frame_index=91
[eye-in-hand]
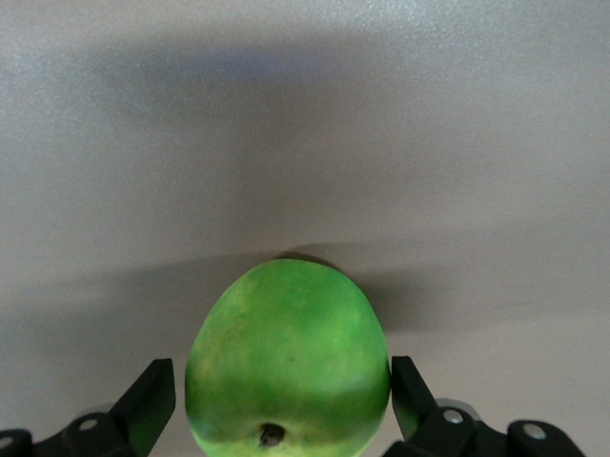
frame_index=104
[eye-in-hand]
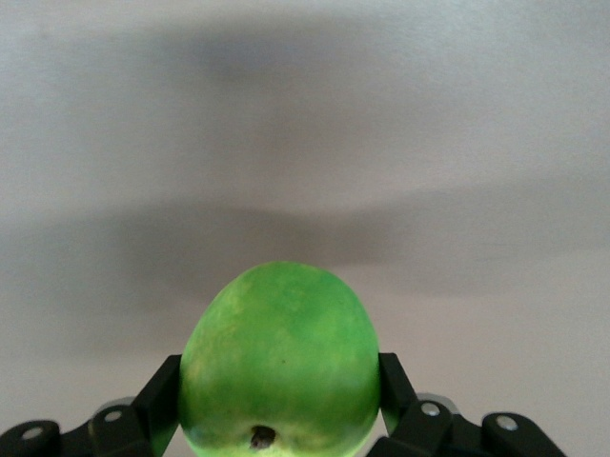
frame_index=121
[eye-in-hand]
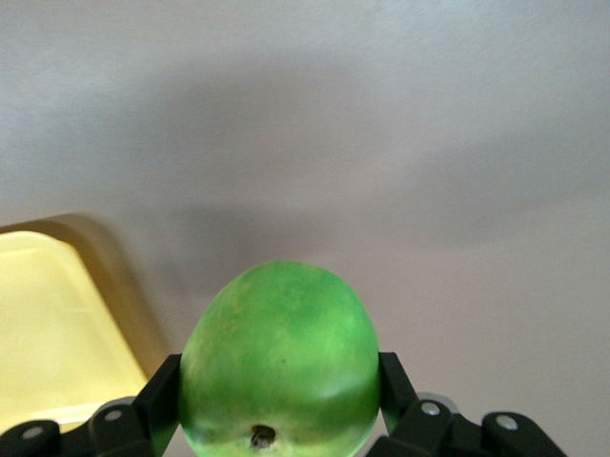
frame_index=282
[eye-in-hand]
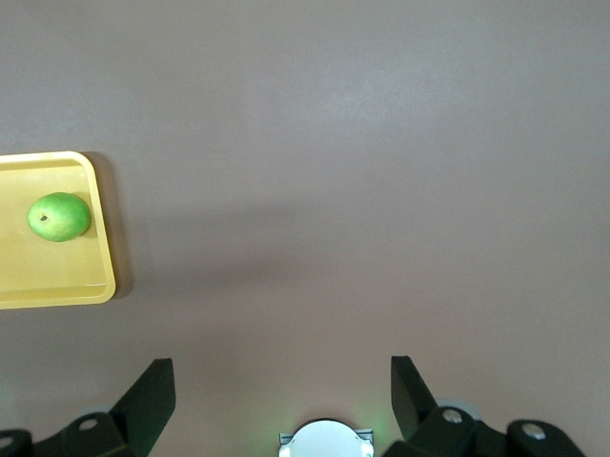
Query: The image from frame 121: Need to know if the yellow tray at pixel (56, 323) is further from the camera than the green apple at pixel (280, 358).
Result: yep
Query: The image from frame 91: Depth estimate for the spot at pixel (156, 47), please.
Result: 13 cm
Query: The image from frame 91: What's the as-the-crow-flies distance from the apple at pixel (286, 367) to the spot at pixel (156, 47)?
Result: 12 cm
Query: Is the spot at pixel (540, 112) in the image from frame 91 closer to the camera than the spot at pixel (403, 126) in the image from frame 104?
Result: yep
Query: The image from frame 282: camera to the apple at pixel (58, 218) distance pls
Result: 58 cm
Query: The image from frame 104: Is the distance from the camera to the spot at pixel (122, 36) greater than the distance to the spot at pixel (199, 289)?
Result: nope
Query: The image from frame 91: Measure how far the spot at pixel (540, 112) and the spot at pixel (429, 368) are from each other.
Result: 13 cm
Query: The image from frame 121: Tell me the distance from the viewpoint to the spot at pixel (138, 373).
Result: 34 cm
